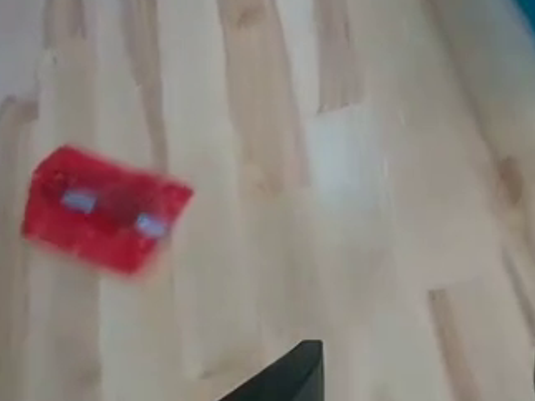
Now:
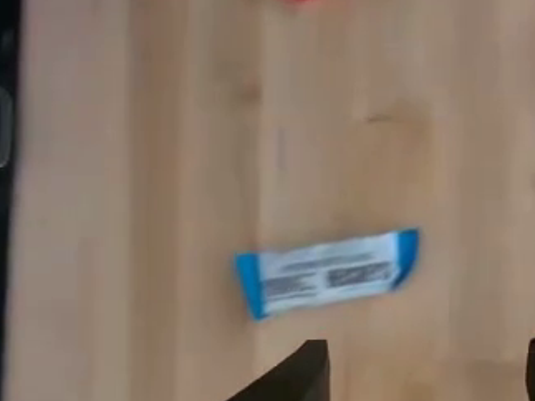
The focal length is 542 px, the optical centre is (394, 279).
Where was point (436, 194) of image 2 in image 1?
out of view
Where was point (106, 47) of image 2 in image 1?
out of view
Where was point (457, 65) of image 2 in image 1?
[281, 303]
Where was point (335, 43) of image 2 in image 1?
[166, 308]
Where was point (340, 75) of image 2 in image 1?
[173, 337]
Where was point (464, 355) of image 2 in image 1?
out of view
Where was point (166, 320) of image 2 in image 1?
out of view
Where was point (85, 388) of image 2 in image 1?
out of view
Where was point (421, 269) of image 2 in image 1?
out of view
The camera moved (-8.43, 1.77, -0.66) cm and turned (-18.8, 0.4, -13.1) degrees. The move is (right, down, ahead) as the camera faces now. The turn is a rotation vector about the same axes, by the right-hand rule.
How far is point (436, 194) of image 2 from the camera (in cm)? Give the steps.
Same point in image 1: out of view, so can't triangulate
Depth ≈ 27.2 cm
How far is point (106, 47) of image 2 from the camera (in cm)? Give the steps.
Same point in image 1: out of view, so can't triangulate
Depth ≈ 29.6 cm
